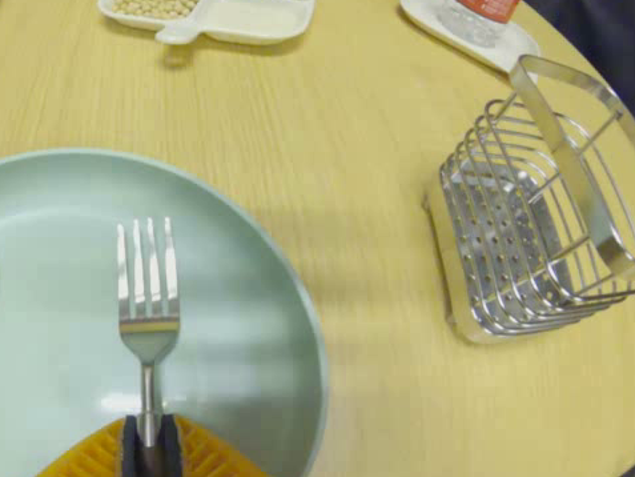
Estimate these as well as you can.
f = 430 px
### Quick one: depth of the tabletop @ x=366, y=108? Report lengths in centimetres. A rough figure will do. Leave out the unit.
26

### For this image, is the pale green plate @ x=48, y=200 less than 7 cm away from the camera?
No.

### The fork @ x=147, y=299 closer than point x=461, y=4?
Yes.

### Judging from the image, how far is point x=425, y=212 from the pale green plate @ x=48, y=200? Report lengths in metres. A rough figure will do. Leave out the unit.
0.19

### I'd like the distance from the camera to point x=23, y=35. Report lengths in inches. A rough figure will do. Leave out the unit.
9

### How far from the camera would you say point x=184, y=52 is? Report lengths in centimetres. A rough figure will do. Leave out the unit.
26

